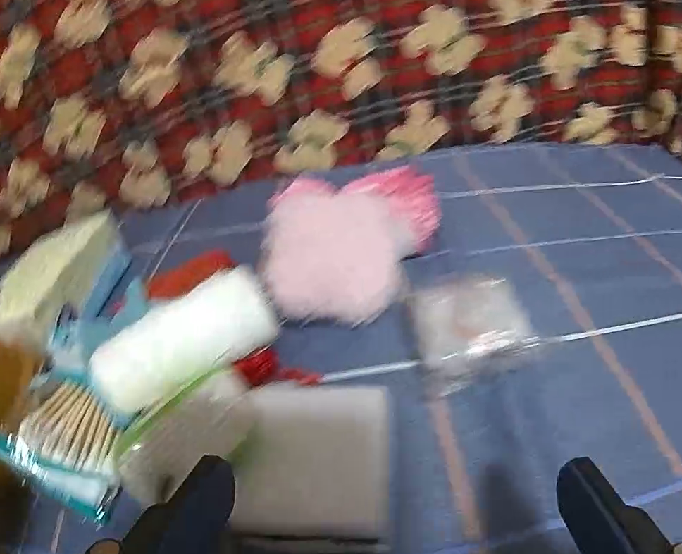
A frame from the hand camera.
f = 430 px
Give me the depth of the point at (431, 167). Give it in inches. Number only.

16.0

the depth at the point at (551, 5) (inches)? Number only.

13.5

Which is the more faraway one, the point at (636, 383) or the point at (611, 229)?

point at (611, 229)

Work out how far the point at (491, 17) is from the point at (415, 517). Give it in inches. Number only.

16.8

